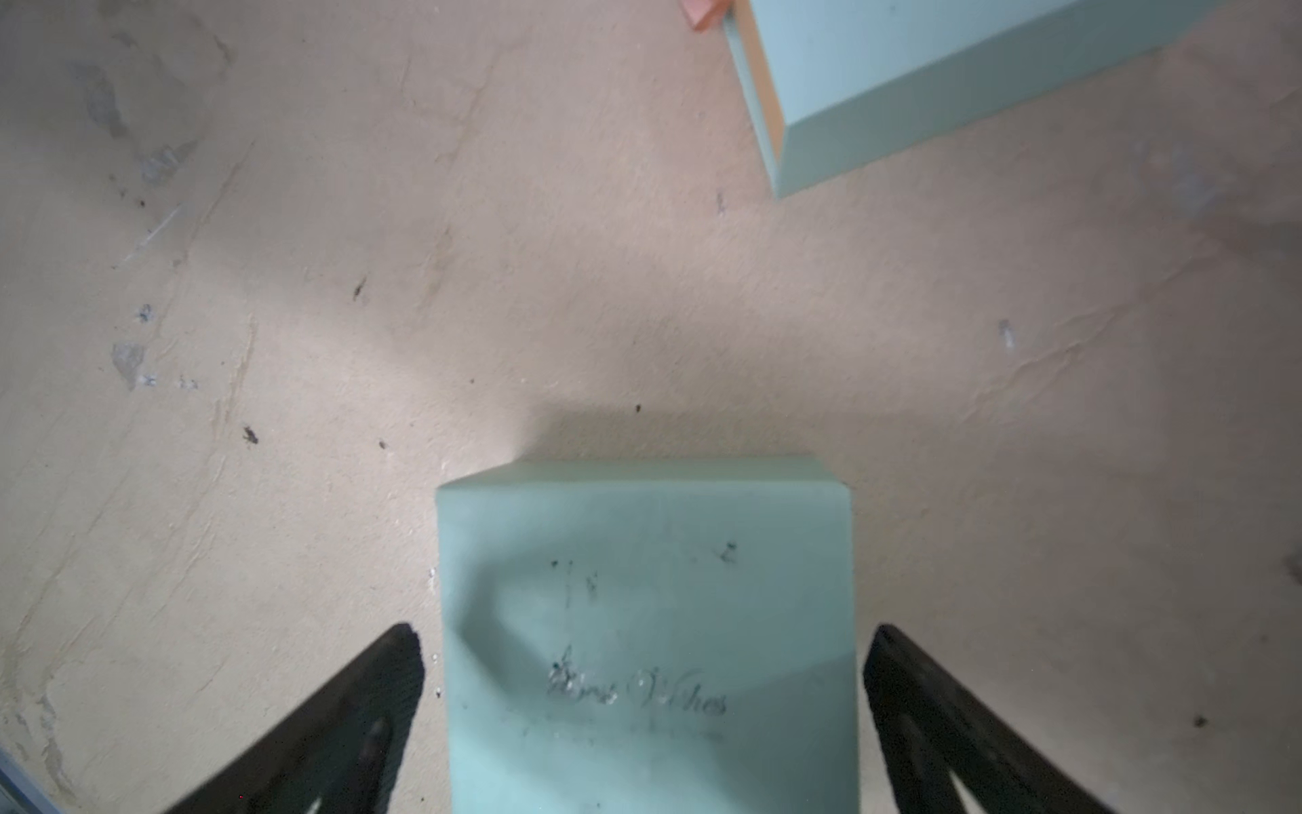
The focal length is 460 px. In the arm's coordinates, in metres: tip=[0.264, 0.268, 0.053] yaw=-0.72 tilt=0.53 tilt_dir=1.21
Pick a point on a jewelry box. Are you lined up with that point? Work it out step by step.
Jewelry box: at (648, 564)
Where the gripper would land: (646, 664)
Offset right in the picture ≈ 0.000 m
Offset up in the picture ≈ 0.020 m
Picture right, in the arm's axes = (cos(yaw), sin(yaw)) = (cos(-0.72), sin(-0.72)) = (0.752, -0.659)
Picture up, in the arm's axes = (-sin(yaw), cos(yaw)) = (0.659, 0.752)
Move = offset right × picture right + offset up × picture up = 0.000 × (0.752, -0.659) + 0.020 × (0.659, 0.752) = (0.013, 0.015) m
New position = tip + move = (0.264, 0.268) + (0.013, 0.015) = (0.277, 0.283) m
Length of the move = √(0.013² + 0.015²) = 0.01985 m
Lined up (within 0.02 m)? 0.01985 < 0.02, so yes
